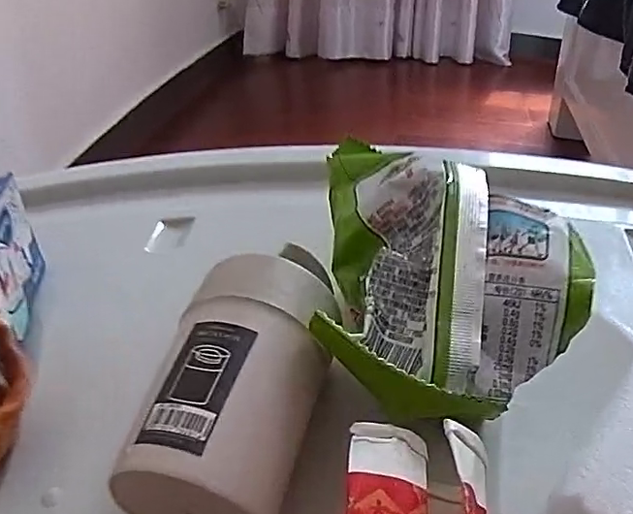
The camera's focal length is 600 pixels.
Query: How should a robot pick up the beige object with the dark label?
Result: Grip it firmly around its rounded body
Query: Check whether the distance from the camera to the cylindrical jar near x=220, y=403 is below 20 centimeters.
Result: Yes.
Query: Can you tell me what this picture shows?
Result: A beige container, a green-edged plastic package and a few other items sit on a white surface, with a reddish-brown floor and pale curtains behind.
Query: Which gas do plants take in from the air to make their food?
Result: Carbon dioxide
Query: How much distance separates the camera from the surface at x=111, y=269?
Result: Roughly 26.6 centimeters.
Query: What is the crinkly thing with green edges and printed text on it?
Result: A plastic food package
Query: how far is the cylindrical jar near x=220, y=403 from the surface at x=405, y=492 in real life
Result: My estimate is 5.0 centimeters.
